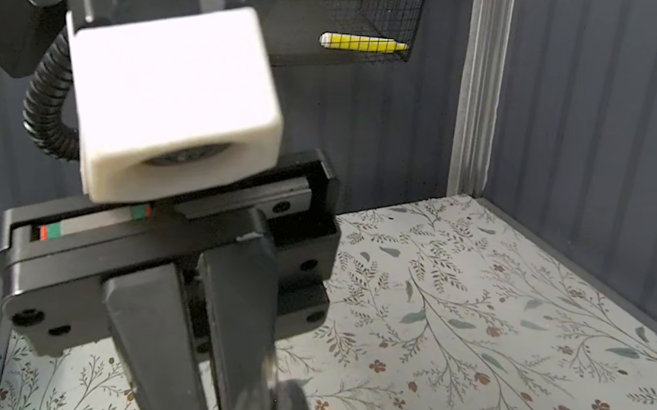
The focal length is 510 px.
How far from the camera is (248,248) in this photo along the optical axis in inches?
5.71

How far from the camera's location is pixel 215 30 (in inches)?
3.03

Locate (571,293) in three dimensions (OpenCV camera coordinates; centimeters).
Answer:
(30.2, 9.8, 71.3)

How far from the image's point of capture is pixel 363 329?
629 mm

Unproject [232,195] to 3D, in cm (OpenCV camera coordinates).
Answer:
(-3.0, -0.3, 15.5)

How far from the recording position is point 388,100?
0.84 m

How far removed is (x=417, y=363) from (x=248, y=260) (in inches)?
18.95

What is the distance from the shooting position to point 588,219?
0.77m

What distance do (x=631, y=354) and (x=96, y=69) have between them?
2.243 feet

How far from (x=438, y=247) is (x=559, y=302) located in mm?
164

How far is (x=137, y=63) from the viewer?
0.07 metres

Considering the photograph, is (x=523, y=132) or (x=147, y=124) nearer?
(x=147, y=124)

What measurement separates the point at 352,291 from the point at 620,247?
36.0 cm

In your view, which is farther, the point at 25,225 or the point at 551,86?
the point at 551,86

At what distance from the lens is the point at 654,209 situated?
68.1 centimetres

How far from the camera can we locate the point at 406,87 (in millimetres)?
843

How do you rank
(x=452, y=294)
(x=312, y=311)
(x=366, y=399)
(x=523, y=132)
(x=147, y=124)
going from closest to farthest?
(x=147, y=124) < (x=312, y=311) < (x=366, y=399) < (x=452, y=294) < (x=523, y=132)

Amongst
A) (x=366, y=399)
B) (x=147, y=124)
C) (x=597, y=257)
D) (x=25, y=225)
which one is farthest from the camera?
(x=597, y=257)

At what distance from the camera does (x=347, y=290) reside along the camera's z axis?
2.241ft

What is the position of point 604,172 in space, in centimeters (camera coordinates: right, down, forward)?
(36.3, -4.8, 73.2)

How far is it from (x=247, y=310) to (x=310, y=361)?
458 mm

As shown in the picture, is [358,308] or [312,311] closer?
[312,311]
